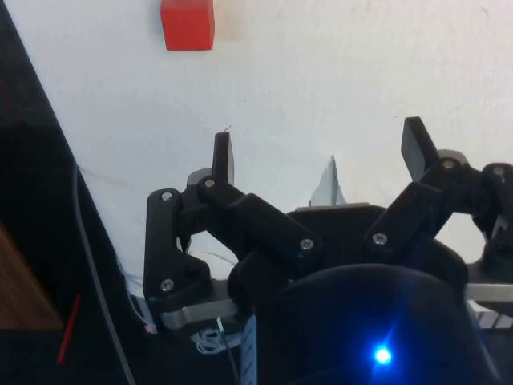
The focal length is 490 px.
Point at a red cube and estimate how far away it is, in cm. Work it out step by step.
Pixel: (187, 19)
Opposite edges: (163, 25), (214, 25)
Size in the image = 214 − 163 = 51 px
Actual size ≈ 5.3 cm
Distance = focal length × actual size / size in the image = 490 × 5.3 / 51 = 50.9 cm
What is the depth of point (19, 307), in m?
1.172
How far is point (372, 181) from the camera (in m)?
0.732
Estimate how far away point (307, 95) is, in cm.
62.4
